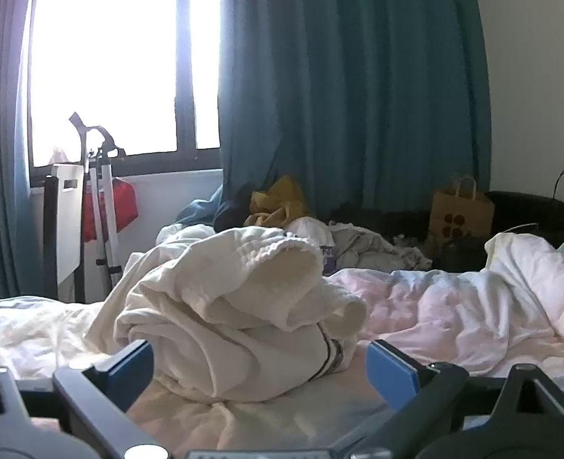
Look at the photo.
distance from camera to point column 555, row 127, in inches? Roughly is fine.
It's 56 inches away.
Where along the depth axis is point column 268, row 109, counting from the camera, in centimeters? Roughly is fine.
161 centimeters.
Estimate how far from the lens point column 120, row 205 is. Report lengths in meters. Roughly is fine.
1.53 meters, roughly.
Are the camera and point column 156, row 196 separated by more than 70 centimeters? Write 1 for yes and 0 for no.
1
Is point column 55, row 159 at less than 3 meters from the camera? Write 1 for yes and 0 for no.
1
